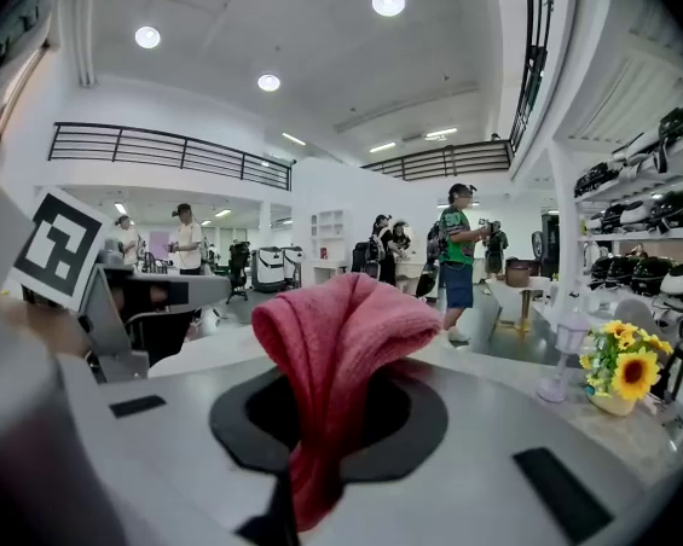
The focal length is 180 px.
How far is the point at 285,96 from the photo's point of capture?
3.601m

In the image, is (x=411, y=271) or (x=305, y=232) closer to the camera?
(x=411, y=271)

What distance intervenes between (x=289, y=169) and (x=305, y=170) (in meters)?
0.947

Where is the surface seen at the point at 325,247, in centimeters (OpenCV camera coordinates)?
(-36.9, -61.0, 423.1)

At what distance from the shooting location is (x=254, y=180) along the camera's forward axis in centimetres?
423.5

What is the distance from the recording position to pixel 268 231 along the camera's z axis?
4652mm

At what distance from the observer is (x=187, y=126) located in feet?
8.876

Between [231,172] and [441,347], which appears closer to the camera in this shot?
[441,347]

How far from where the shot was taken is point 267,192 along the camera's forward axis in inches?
176.49

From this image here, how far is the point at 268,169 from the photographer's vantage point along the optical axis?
457.0 cm

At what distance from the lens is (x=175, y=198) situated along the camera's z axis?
321.7 centimetres

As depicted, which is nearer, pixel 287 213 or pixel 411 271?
pixel 411 271

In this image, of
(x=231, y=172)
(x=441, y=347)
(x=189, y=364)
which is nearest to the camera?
(x=189, y=364)

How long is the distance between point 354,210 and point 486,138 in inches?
232.85

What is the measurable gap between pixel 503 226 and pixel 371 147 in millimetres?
5597

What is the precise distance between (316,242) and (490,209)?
4527mm

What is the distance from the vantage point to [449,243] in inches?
60.86

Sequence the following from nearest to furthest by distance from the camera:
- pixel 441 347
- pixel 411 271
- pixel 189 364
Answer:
1. pixel 189 364
2. pixel 441 347
3. pixel 411 271

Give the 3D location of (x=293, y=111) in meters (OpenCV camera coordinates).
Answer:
(-1.451, -4.880, 4.241)

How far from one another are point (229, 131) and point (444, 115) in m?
6.619

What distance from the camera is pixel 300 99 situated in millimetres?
3869

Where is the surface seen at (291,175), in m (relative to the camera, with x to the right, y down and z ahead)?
(-1.451, -2.846, 4.805)

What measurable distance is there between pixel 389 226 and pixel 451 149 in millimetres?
3169
